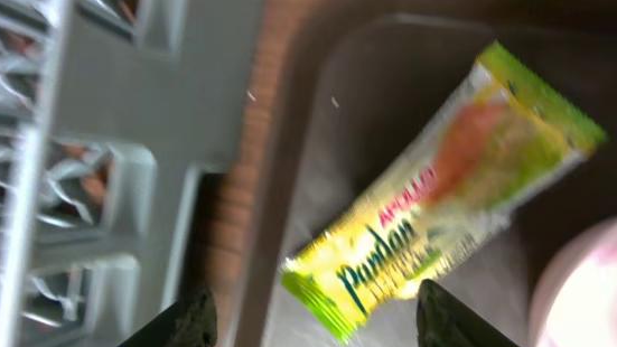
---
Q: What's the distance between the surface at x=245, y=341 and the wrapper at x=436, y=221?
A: 11.1 cm
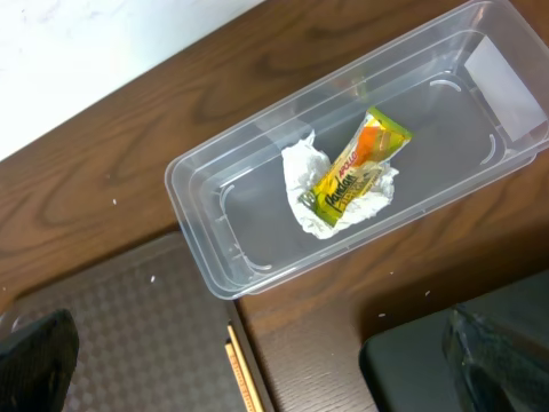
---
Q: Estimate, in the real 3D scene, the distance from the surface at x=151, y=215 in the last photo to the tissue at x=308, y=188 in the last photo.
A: 18.9 cm
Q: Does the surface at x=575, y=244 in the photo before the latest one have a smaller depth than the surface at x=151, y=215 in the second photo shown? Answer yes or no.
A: yes
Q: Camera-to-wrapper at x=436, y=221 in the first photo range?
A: 14.8 cm
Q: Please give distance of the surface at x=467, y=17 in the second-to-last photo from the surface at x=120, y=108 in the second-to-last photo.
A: 14.6 cm
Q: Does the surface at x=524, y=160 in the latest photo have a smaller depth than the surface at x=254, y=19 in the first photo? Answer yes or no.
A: no
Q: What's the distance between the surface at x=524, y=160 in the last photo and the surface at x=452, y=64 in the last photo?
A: 11.9 cm
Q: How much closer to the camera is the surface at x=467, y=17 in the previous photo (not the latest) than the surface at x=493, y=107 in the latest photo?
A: 22.0 cm
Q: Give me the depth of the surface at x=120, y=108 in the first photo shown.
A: 11.6 cm
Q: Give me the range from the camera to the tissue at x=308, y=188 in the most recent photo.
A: 37.7 cm
